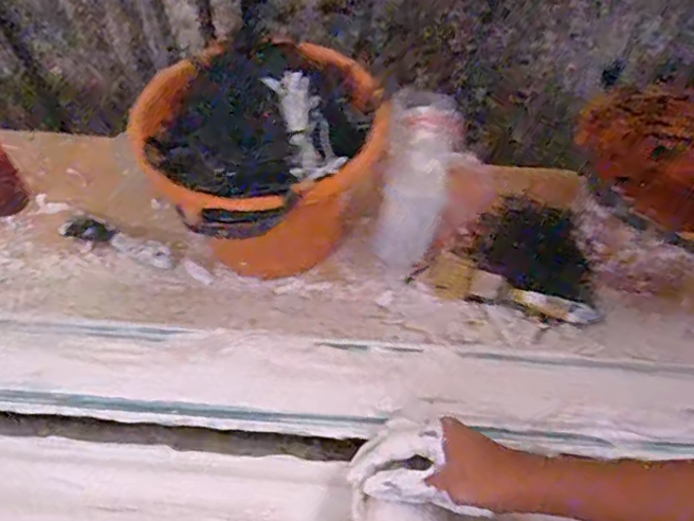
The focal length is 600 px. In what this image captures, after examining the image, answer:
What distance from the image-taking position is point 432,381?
0.636 metres

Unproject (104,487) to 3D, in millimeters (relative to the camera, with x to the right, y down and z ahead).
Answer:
(-232, 217, 572)

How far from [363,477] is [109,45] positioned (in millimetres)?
1204

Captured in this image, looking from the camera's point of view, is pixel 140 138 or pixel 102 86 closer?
pixel 140 138

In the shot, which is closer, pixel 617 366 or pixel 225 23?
pixel 617 366

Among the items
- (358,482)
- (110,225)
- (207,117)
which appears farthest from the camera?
(110,225)

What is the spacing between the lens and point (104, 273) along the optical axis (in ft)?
2.546

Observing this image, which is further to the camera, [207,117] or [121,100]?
[121,100]

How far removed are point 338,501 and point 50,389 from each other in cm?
31.8

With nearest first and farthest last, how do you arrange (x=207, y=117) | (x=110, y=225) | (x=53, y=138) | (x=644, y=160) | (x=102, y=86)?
(x=644, y=160) < (x=207, y=117) < (x=110, y=225) < (x=53, y=138) < (x=102, y=86)

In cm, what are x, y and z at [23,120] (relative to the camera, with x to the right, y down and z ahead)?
(-80.1, -34.7, 148.4)

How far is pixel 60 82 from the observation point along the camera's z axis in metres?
1.440

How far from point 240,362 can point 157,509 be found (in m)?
0.161

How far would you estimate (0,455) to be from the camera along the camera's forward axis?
1.924ft

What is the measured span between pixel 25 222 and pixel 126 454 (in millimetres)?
405

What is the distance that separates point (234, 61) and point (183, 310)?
306 millimetres

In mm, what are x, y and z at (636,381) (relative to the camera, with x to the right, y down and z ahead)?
(313, 131, 647)

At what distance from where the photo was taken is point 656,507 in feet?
1.540

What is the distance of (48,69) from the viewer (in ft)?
4.649

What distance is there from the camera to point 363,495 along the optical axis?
523mm

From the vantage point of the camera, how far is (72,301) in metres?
0.755

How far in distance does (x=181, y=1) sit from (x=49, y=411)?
2.976 feet

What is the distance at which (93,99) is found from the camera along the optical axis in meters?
1.457
